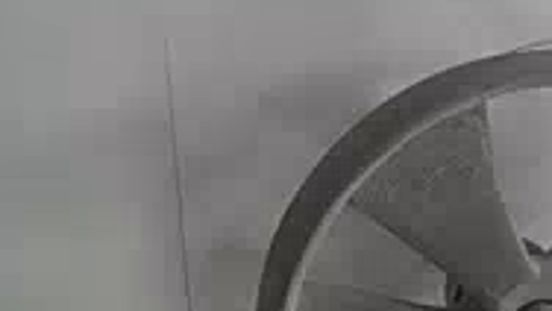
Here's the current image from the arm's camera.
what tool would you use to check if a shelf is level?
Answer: a spirit level
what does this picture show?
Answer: a close view of part of a grey spoked wheel-like object against a plain, blurry grey background.
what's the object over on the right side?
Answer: it looks like a grey wheel with broad spokes.
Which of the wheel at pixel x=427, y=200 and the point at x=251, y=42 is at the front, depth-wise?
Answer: the wheel at pixel x=427, y=200
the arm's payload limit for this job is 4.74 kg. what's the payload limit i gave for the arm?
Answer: 4.74 kg
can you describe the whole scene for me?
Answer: a grey round object with a thick rim and wide spokes is partly in view, cut off by the edges of the photo. the background is a plain, blurry grey surface with a thin dark line running down it. the image is low in detail and almost colourless.
